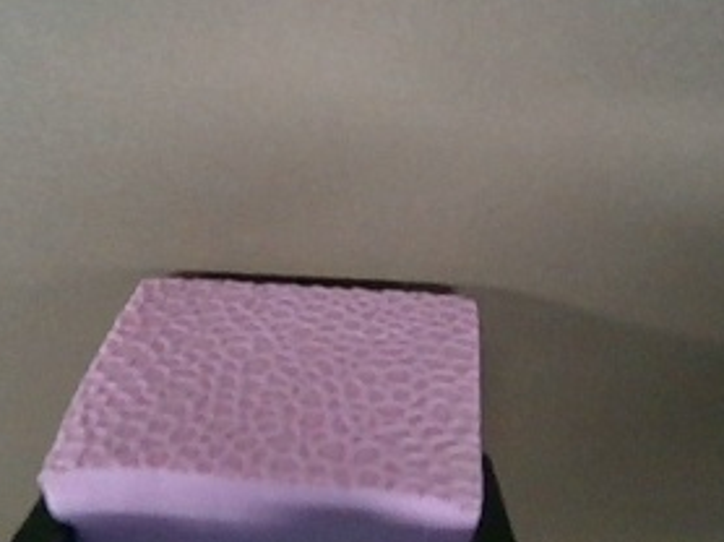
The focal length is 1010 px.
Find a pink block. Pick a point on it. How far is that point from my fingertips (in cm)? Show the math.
Where the fingertips would meet: at (278, 536), depth ≈ 16.4 cm
Pink block: at (266, 475), depth ≈ 12.9 cm
Ahead = object depth - fingertip depth = 12.9 - 16.4 = -3.5 cm
Right of the fingertips ≈ 0.1 cm
Down from the fingertips ≈ -2.1 cm
Straight-line distance = sqrt(ahead^2 + right^2 + down^2) = sqrt((-3.5)^2 + 0.1^2 + (-2.1)^2) = 4.1 cm
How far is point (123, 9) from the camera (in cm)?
17.2
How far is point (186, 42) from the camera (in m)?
0.173
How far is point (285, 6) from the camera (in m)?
0.170
